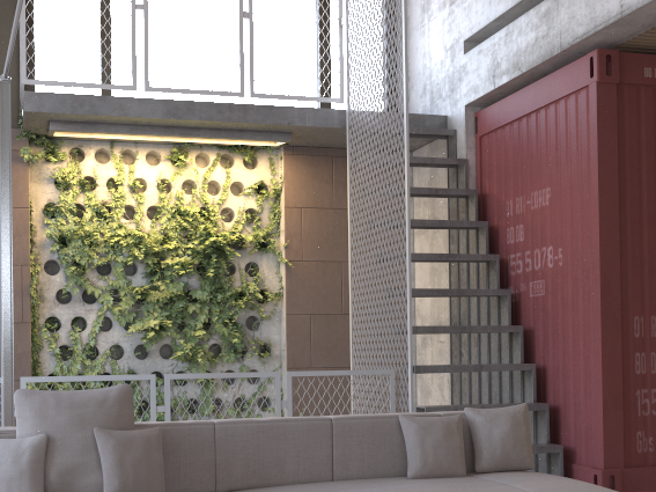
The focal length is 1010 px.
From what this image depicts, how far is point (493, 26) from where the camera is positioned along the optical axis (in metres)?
8.60

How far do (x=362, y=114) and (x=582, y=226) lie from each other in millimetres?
2146

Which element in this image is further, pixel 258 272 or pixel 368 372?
pixel 258 272

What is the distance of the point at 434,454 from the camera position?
17.0 feet

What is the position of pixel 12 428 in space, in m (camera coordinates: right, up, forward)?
(-1.52, -0.88, 4.80)

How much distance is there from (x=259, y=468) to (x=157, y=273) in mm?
4446

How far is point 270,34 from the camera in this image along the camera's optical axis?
9.92 meters

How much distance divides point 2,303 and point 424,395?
16.2ft

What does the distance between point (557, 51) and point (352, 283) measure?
2.53 meters

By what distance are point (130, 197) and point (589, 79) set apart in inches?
167

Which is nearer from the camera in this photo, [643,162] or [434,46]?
[643,162]

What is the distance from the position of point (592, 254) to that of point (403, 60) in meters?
1.98

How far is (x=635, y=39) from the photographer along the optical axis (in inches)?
283

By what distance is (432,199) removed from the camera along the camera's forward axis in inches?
376

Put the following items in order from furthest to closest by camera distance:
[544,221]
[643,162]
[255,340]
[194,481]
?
[255,340] > [544,221] > [643,162] > [194,481]

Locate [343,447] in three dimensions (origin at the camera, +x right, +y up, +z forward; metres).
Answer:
(0.08, -1.05, 5.22)

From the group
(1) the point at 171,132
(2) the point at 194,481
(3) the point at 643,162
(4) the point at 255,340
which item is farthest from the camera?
(4) the point at 255,340

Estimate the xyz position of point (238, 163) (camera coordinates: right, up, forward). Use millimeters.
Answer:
(-841, 764, 9667)

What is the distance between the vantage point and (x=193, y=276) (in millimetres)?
9414

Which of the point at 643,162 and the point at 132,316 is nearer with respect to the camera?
the point at 643,162

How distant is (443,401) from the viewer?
918 cm

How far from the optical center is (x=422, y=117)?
919 centimetres

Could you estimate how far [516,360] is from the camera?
7.89 meters
